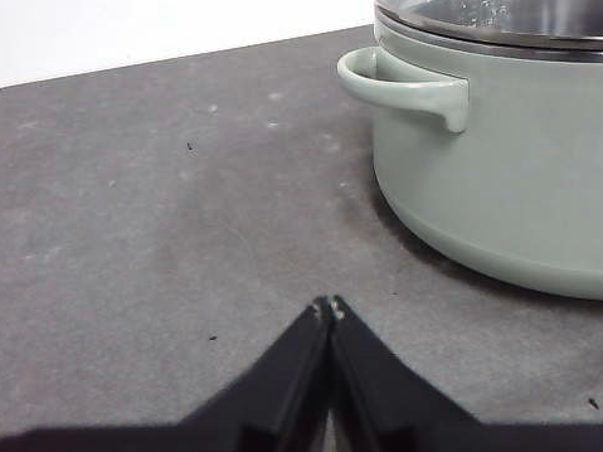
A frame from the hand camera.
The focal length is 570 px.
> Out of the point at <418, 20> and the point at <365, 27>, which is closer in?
It looks like the point at <418, 20> is nearer.
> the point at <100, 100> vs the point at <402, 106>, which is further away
That would be the point at <100, 100>.
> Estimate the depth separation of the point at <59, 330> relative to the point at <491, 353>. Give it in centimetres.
I'd say 5.4 centimeters.
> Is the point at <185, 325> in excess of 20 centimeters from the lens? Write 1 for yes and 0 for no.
1
